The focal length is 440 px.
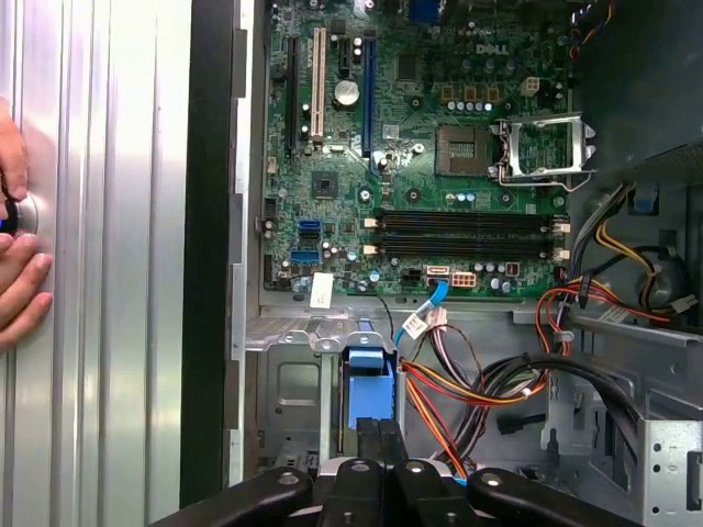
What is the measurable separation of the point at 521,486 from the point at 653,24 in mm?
299

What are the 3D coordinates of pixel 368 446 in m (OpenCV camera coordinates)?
(0.005, 0.055, 0.134)

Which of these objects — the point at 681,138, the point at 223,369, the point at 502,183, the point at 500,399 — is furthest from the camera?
the point at 502,183

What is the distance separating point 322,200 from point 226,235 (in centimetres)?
16.4

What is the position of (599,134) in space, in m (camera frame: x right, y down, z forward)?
(0.185, -0.101, 0.321)

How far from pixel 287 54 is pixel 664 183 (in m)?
0.322

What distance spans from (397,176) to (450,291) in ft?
0.338

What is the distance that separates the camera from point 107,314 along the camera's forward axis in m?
0.368

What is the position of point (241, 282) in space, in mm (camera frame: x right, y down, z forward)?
(-51, 6, 199)

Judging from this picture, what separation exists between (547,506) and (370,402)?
12.1cm

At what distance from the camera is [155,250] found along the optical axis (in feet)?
1.209

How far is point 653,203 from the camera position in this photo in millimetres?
362

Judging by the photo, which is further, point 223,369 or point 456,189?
point 456,189

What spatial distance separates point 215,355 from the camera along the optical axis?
0.193 metres

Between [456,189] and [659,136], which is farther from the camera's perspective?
[456,189]

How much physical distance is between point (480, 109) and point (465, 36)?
63 mm

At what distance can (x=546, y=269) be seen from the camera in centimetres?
35.2

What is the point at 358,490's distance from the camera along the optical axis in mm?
99

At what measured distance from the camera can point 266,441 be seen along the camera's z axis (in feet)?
1.184

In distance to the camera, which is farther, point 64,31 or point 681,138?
point 64,31

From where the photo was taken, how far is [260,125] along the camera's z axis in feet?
1.133

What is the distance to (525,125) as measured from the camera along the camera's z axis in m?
0.352

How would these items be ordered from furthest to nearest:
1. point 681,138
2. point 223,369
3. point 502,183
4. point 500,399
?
point 502,183 → point 500,399 → point 681,138 → point 223,369
